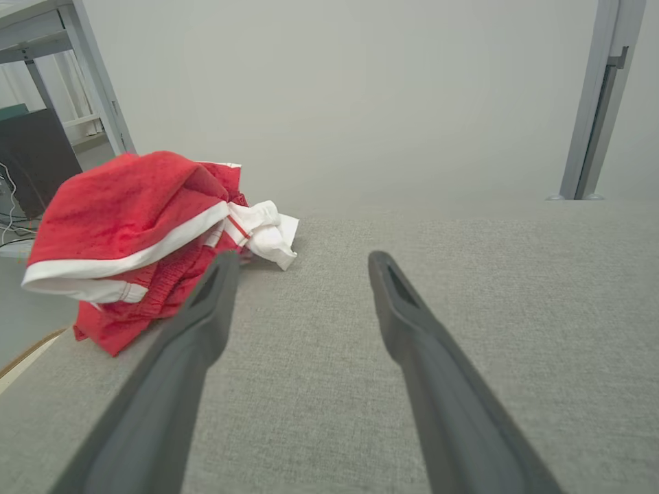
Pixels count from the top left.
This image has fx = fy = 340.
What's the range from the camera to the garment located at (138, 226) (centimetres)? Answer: about 23.9 cm
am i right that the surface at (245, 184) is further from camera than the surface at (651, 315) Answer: yes
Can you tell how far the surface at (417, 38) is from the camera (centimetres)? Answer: about 58.1 cm
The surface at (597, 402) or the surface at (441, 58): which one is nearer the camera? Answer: the surface at (597, 402)
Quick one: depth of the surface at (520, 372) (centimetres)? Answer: about 20.7 cm
